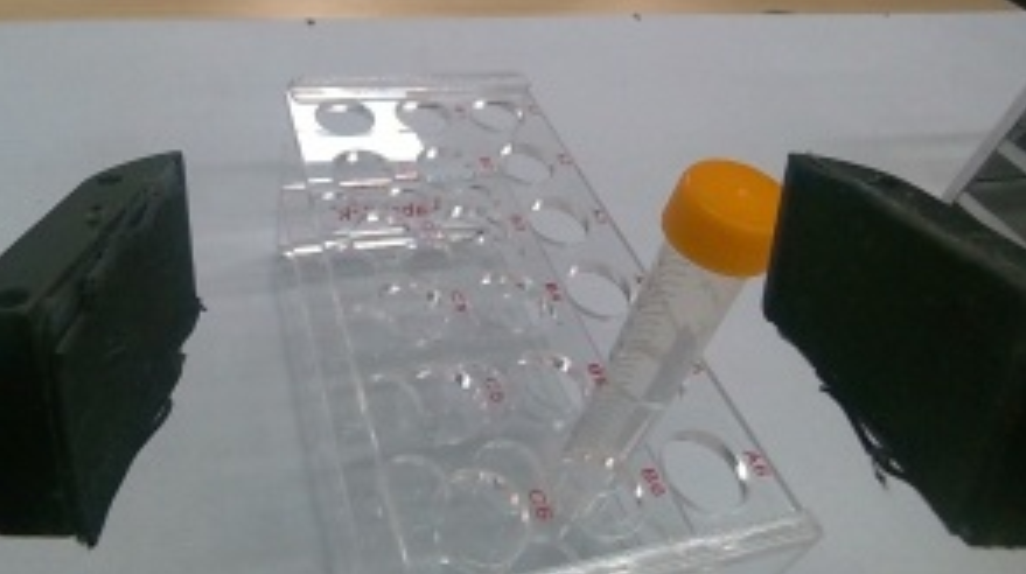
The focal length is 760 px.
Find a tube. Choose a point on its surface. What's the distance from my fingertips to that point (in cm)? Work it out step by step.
Where the fingertips would meet: pixel (470, 199), depth ~ 11.2 cm
Tube: pixel (691, 292), depth ~ 14.0 cm
Ahead = object depth - fingertip depth = 14.0 - 11.2 = 2.8 cm
Right of the fingertips ~ 4.4 cm
Down from the fingertips ~ 1.8 cm
Total distance = sqrt(ahead**2 + right**2 + down**2) = sqrt(2.8**2 + 4.4**2 + 1.8**2) = 5.5 cm
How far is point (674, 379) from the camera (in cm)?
15.6
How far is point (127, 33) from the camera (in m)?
0.37
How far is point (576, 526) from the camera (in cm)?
13.8
